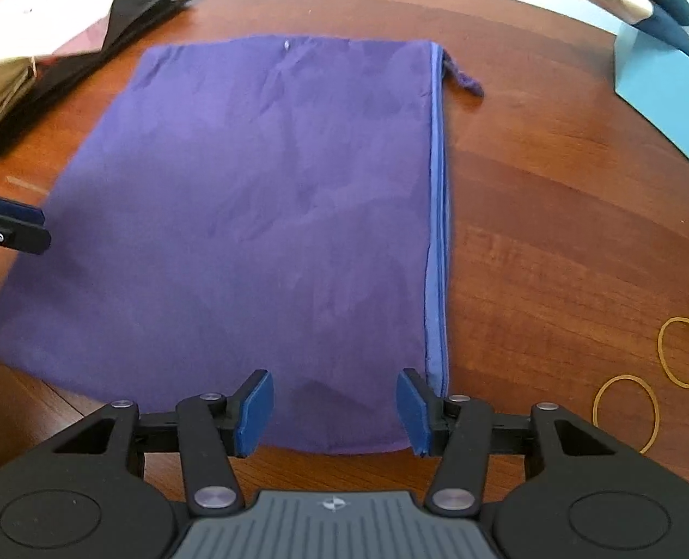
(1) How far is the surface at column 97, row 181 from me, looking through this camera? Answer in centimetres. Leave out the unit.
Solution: 26.3
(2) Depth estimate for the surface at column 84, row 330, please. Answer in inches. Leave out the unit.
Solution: 8.4
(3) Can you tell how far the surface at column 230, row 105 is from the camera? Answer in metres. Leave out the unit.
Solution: 0.287
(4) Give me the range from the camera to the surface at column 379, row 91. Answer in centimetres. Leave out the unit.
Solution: 27.7
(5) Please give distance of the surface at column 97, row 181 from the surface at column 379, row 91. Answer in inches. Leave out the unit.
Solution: 8.9
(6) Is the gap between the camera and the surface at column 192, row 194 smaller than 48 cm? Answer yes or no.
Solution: yes
